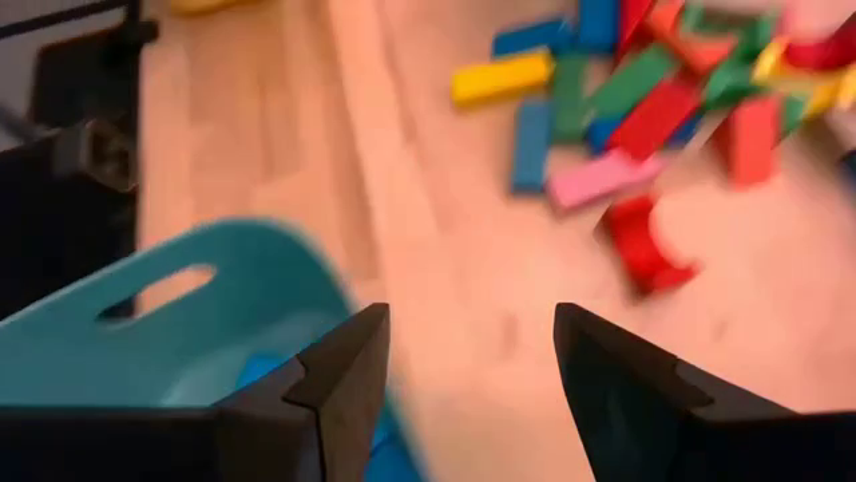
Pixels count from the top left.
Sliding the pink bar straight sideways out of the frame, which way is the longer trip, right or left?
left
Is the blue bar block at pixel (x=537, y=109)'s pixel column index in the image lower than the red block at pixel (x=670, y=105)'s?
yes
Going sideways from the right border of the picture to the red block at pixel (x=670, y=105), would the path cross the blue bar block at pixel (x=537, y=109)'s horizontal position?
no
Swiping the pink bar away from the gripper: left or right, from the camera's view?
right
